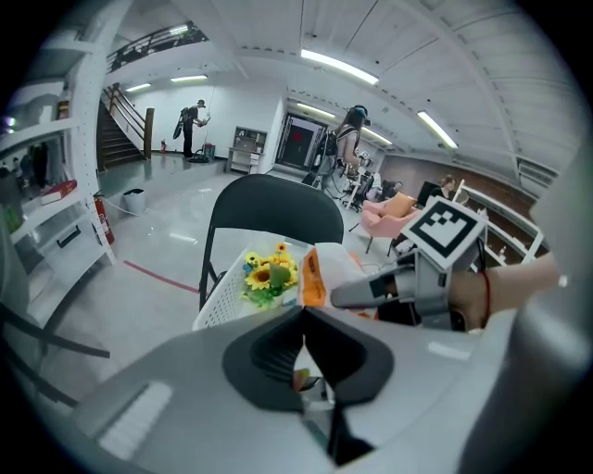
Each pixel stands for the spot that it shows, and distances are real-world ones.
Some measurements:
Can you estimate how far the point at (203, 268) is from the point at (400, 277)? Round it. Answer: roughly 0.51 m
Please identify which of the point at (246, 193) and the point at (221, 288) is nearest the camera. Answer: the point at (221, 288)
What's the depth of the point at (340, 318) in this frame? Round it. Answer: roughly 0.07 m
How far away does the point at (203, 268) sit from the point where this was shot? Round it. Answer: roughly 0.40 m
